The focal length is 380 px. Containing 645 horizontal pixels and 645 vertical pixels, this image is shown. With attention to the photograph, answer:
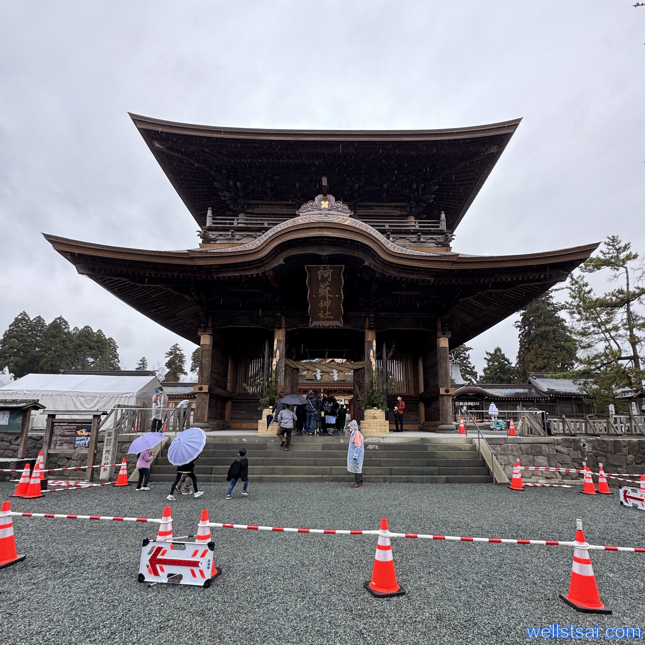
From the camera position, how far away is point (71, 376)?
2198 cm

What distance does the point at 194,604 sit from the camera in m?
3.31

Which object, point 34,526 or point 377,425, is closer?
point 34,526

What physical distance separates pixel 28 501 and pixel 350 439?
669 cm

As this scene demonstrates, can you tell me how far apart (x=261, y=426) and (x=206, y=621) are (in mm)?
8367

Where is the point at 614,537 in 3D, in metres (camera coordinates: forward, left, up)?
(5.32, -4.12, -3.04)

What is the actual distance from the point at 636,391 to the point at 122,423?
24.3 m

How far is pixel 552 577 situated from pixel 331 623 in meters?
2.47

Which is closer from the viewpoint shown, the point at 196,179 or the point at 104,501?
the point at 104,501

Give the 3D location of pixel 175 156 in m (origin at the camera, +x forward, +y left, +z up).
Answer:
(13.71, 5.36, 6.05)

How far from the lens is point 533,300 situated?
12758 mm

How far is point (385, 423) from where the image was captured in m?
11.4

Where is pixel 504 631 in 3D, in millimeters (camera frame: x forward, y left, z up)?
(2949, -1424, -2419)

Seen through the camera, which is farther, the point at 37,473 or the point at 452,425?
the point at 452,425

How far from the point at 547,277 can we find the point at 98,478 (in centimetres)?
1372

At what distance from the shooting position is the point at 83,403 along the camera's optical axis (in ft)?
66.9

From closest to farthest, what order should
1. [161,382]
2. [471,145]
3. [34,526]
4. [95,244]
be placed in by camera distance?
[34,526] < [95,244] < [471,145] < [161,382]

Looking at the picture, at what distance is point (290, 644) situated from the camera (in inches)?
110

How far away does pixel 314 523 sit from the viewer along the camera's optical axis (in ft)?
18.2

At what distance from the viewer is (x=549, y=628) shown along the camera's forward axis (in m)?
3.01

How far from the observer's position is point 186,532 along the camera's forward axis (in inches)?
200

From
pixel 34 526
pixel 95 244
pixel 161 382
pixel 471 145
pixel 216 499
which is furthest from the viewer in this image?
pixel 161 382

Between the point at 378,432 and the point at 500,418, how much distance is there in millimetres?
20565
